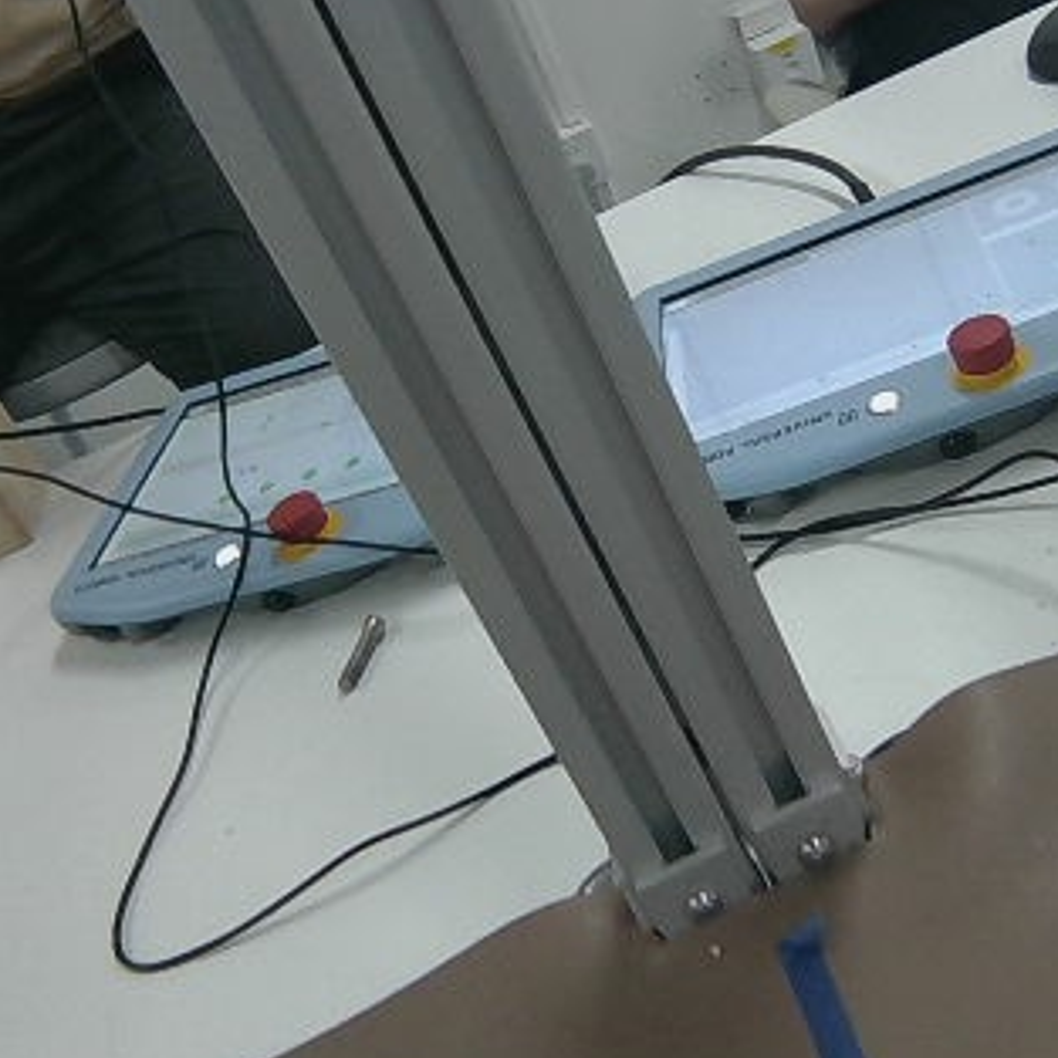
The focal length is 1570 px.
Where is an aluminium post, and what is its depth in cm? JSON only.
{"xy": [501, 268], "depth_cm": 32.4}
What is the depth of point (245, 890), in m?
0.661
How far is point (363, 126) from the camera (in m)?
0.303
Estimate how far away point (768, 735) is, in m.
0.396
